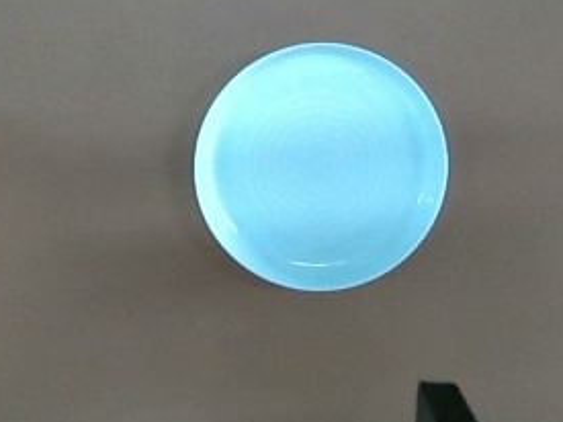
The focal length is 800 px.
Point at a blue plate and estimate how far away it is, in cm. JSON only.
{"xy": [322, 148], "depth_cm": 58.8}
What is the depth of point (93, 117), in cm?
58.8
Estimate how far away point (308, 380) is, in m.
0.62
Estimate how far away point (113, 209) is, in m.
0.60
